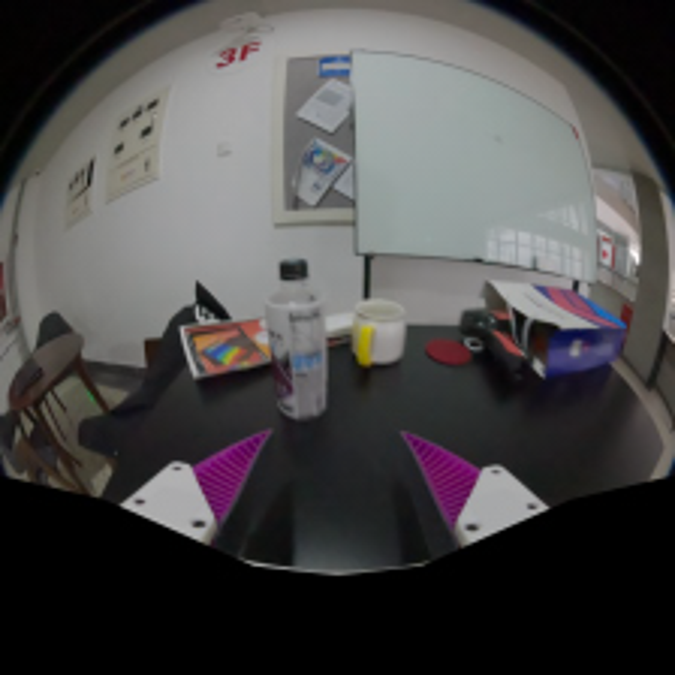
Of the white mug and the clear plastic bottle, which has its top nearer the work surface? the white mug
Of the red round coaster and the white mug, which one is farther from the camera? the red round coaster
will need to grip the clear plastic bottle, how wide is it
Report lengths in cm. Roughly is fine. 5 centimeters
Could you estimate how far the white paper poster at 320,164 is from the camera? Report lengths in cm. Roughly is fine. 101 centimeters
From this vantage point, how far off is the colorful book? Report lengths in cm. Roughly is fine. 47 centimeters
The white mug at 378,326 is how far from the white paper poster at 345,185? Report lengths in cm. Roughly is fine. 94 centimeters
